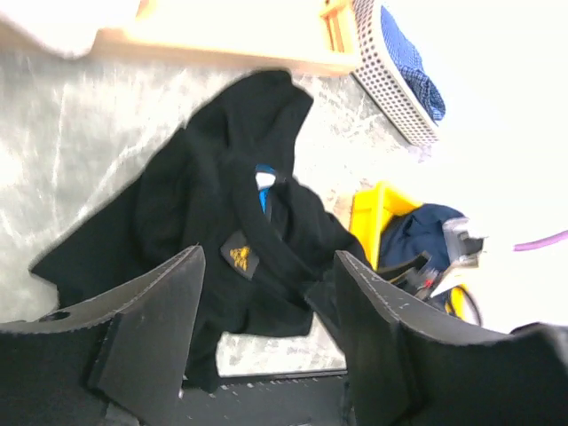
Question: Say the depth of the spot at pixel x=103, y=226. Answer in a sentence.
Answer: That's 28.5 centimeters.

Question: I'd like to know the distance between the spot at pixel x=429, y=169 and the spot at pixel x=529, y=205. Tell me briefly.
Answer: approx 22.8 centimeters

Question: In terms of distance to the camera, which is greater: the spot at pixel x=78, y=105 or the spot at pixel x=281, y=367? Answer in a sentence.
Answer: The spot at pixel x=281, y=367 lies farther out.

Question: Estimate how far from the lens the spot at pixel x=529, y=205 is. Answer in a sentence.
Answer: The spot at pixel x=529, y=205 sits about 76.8 centimeters away.

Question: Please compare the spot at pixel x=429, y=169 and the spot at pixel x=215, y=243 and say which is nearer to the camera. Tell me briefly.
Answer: Closer: the spot at pixel x=215, y=243

